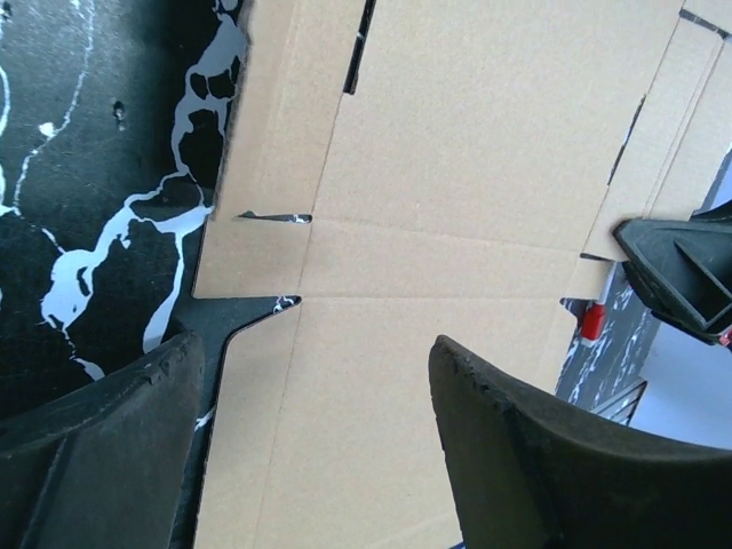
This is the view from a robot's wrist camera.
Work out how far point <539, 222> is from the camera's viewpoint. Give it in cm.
25.9 cm
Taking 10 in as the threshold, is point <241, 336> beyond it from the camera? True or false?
false
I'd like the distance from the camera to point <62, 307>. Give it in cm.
11.6 cm
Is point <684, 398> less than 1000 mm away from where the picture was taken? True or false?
true
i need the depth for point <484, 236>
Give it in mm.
233 mm
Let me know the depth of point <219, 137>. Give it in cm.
13.2 cm
